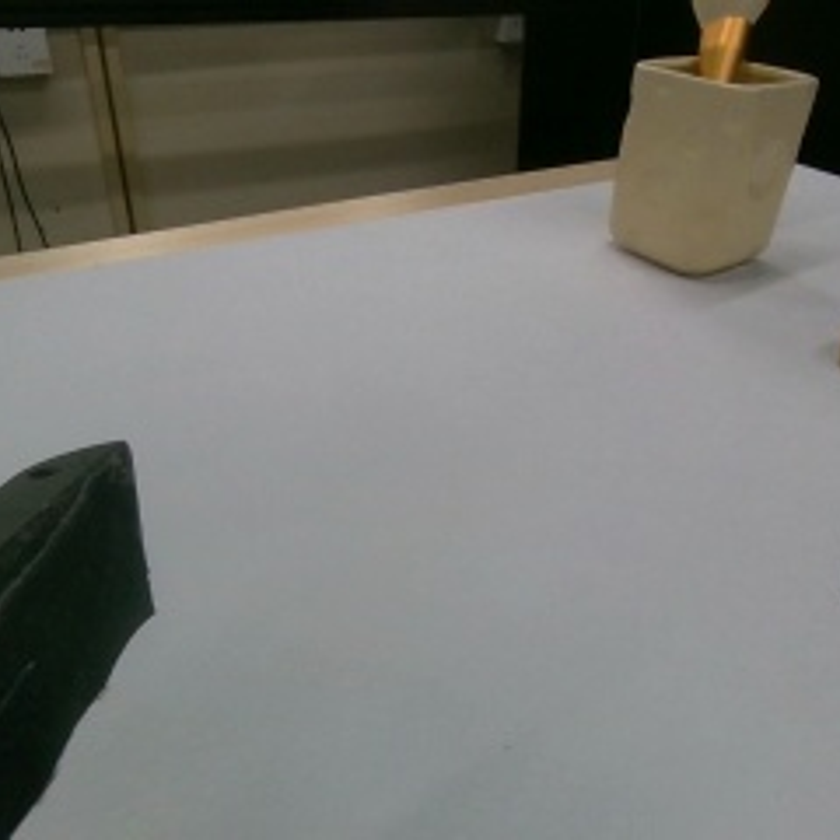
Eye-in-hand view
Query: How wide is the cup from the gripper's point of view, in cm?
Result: 9.5 cm
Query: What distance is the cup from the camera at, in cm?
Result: 40.7 cm
